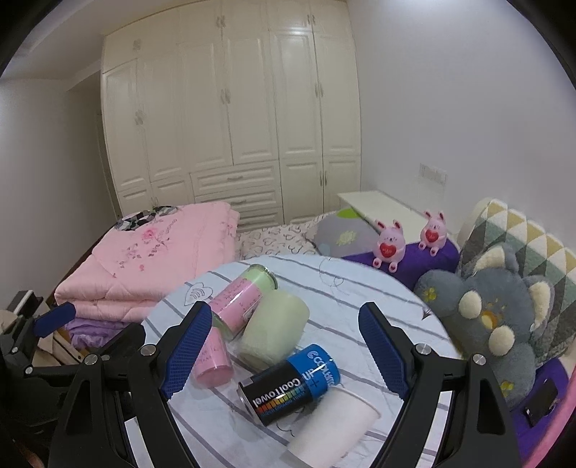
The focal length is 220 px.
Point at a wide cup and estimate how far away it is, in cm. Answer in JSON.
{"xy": [275, 333], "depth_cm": 27.0}
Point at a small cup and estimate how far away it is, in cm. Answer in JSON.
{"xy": [212, 360], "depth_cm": 24.0}
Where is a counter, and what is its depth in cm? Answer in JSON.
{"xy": [360, 288], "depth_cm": 40.4}
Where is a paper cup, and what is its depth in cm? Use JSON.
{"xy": [331, 421], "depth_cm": 15.8}
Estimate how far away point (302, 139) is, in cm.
174.9
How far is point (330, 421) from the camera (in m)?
0.16
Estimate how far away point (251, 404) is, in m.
0.18
